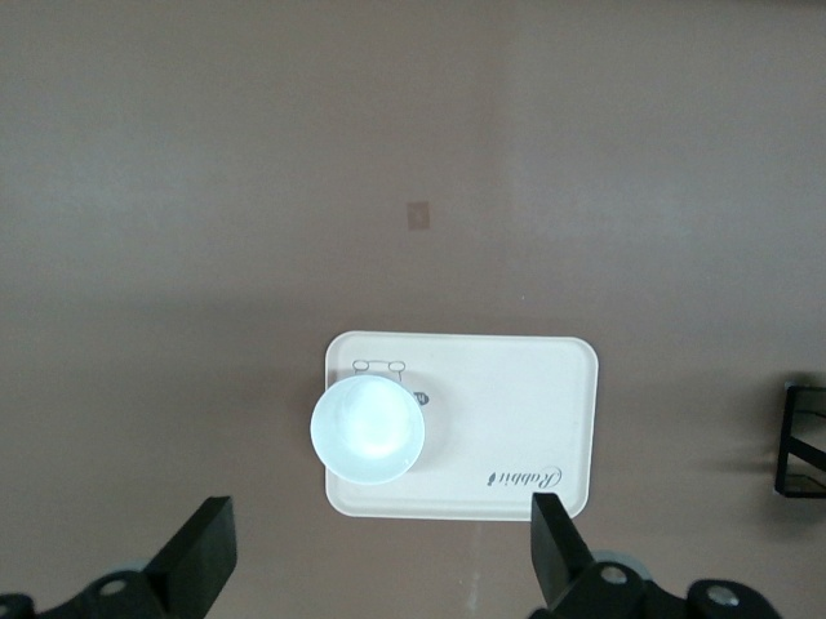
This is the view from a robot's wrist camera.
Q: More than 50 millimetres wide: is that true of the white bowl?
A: yes
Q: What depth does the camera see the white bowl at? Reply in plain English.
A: About 563 millimetres.
